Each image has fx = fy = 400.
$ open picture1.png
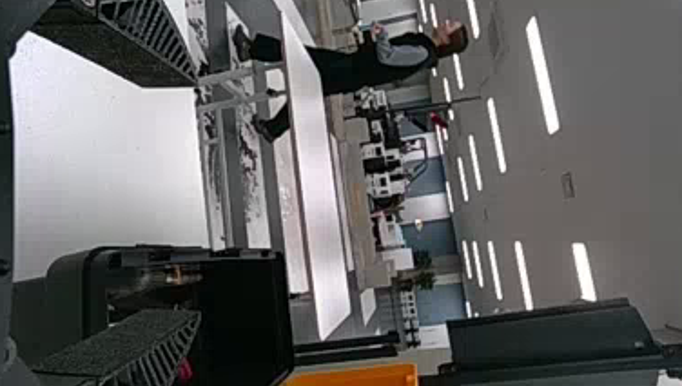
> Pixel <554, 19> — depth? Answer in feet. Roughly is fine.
13
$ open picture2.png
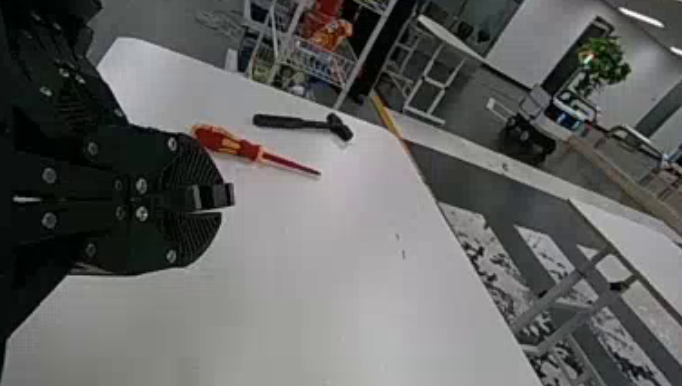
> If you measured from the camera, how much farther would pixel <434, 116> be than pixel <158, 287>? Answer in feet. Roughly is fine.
12
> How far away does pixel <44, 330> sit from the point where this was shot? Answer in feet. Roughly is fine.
1
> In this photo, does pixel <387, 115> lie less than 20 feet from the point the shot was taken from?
yes
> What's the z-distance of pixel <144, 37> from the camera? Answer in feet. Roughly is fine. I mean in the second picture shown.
8
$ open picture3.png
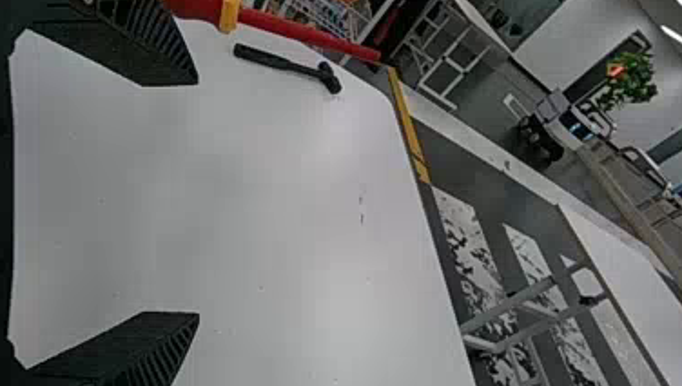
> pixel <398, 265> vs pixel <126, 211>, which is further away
pixel <398, 265>
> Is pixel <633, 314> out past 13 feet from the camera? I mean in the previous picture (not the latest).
no
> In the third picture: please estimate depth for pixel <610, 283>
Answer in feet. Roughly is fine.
3
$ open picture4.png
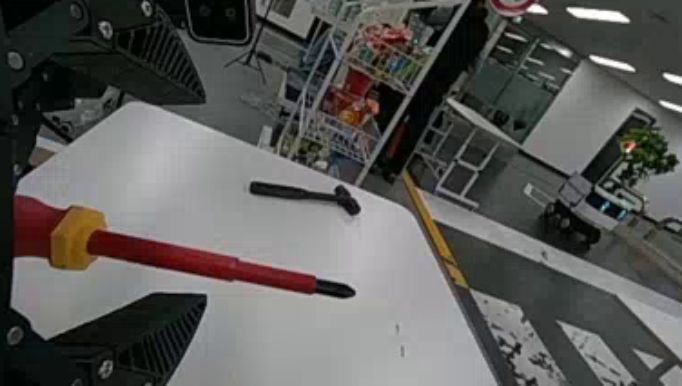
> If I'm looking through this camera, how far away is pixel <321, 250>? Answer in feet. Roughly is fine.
2
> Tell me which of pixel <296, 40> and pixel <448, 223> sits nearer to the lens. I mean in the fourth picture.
pixel <448, 223>
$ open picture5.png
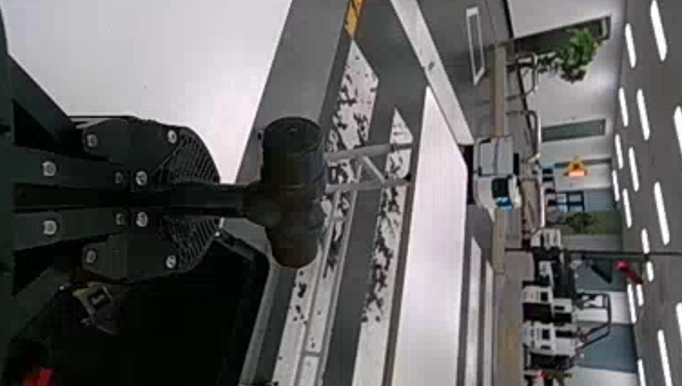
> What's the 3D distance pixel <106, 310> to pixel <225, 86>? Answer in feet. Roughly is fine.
1
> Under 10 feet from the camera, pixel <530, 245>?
no
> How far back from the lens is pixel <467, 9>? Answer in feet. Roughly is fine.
19
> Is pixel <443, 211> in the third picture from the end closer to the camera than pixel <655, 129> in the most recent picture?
yes
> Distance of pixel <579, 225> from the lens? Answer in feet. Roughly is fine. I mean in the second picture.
12
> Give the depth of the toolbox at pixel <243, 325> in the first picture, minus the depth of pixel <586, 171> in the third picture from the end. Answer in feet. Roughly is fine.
-19
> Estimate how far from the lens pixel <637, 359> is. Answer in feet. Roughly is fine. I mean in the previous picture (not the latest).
9
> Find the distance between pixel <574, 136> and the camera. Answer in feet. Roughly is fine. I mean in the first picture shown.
12
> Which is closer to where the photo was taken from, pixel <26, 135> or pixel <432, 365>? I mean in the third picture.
pixel <26, 135>
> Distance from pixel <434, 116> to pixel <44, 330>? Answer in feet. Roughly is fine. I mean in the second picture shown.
13
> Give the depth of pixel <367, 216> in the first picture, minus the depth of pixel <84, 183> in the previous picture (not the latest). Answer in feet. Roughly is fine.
22
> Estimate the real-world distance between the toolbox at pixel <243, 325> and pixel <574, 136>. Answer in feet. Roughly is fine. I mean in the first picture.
13
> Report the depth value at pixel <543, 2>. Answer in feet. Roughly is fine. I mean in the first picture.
13
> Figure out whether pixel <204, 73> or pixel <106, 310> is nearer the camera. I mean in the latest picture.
pixel <106, 310>
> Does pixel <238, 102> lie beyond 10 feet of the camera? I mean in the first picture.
no
